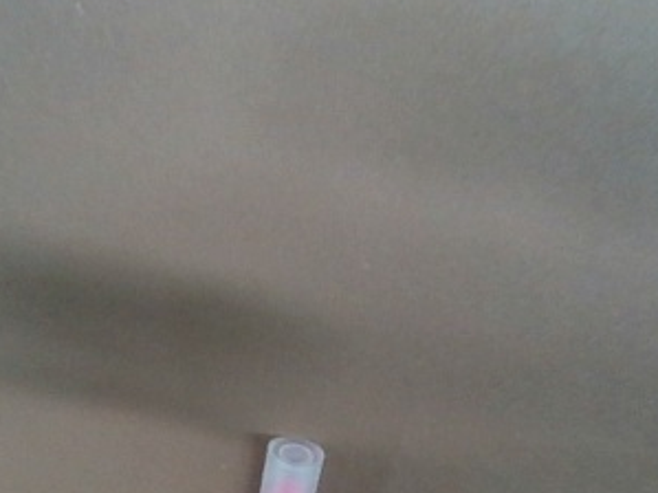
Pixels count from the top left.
Depth to the point at (520,139), please. Reply in plain English. -> 0.201 m.
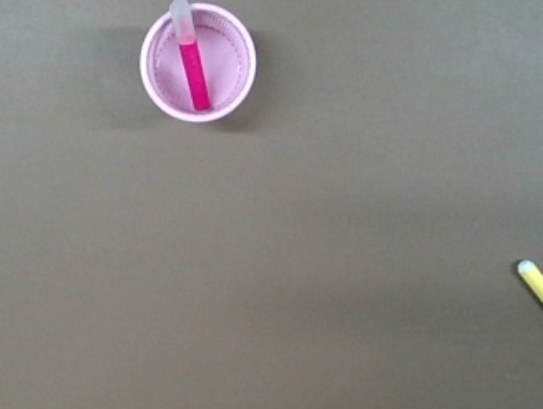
Depth to the point at (404,253), please. Reply in plain English. -> 0.647 m.
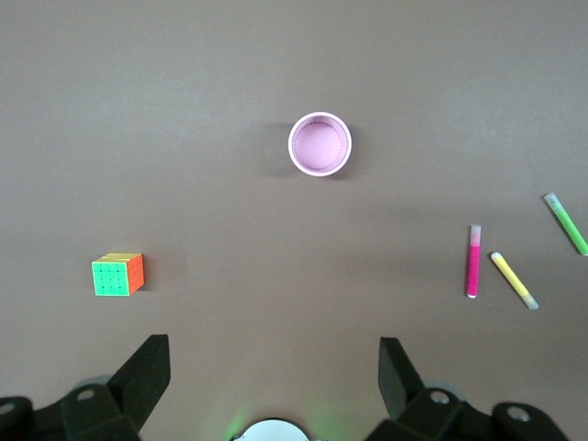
Depth to the point at (426,44), please. Reply in plain English. -> 0.566 m.
